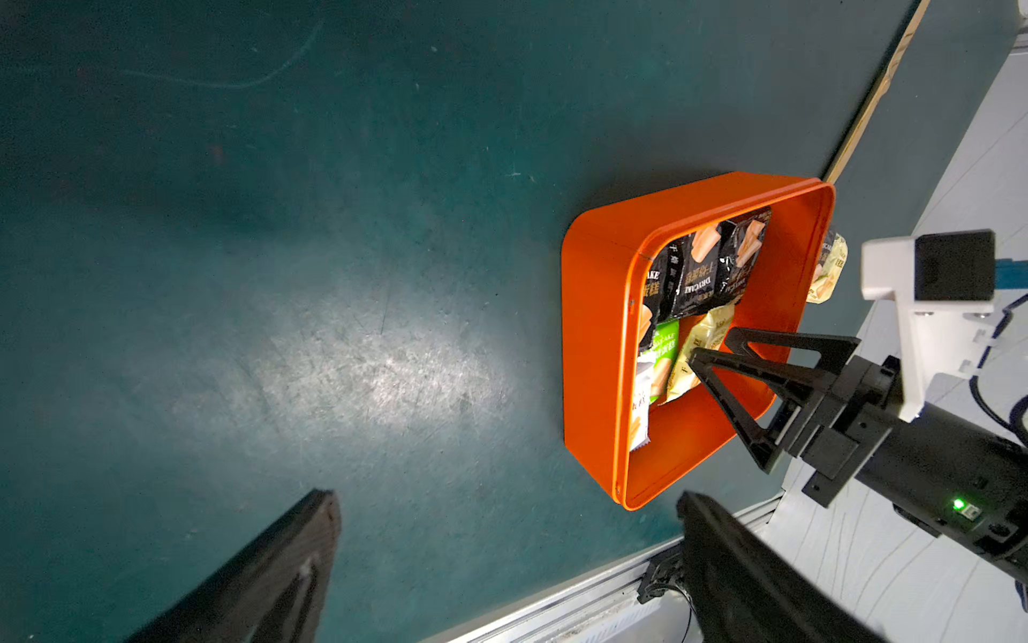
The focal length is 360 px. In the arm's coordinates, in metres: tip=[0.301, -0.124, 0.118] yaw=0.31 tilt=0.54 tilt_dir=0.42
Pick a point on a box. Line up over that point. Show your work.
Box: pixel (595, 334)
Going straight down, the gripper lands at: (401, 344)
Gap right in the picture ≈ 0.096 m
Gap up in the picture ≈ -0.005 m (measured parallel to the ground, though from here the point appears above the landing spot)
Picture right, in the arm's axes = (cos(yaw), sin(yaw)) = (cos(0.31), sin(0.31)) = (0.952, 0.305)
Picture up, in the arm's axes = (-sin(yaw), cos(yaw)) = (-0.305, 0.952)
Move = gap right × picture right + gap up × picture up = 0.096 × (0.952, 0.305) + (-0.005) × (-0.305, 0.952) = (0.093, 0.025) m
New position = tip + move = (0.301, -0.124) + (0.093, 0.025) = (0.394, -0.099) m
Distance to move = √(0.093² + 0.025²) = 0.096 m
Lined up before moving (within 0.02 m)? 0.096 ≥ 0.02, so no
